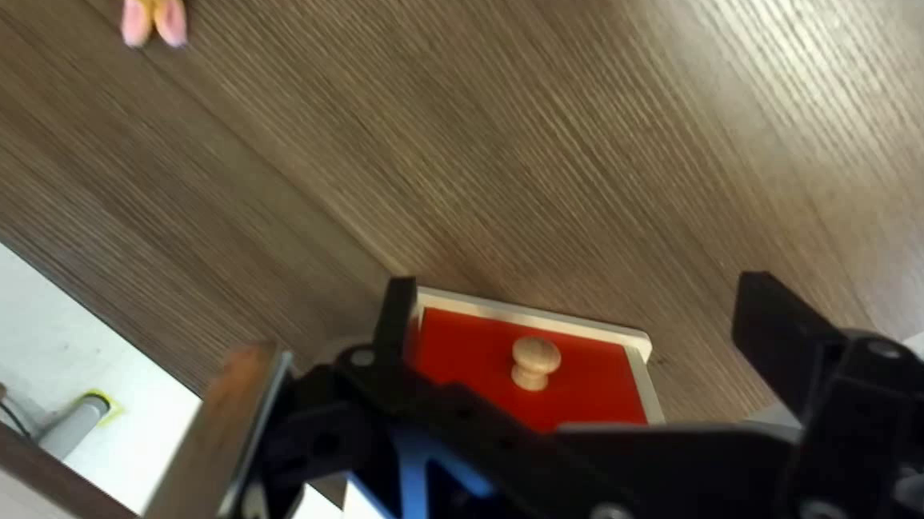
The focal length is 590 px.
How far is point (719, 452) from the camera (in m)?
0.089
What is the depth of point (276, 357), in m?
0.110
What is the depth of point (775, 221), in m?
0.314
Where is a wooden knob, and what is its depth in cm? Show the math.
Location: (534, 352)
Edge pixels: (534, 390), (538, 337)
Span in pixels = √((538 - 534)² + (390 - 337)²) = 53 px
Real span ≈ 2.7 cm
Depth = focal length × real span / span in pixels = 590 × 2.7 / 53 = 30.1 cm
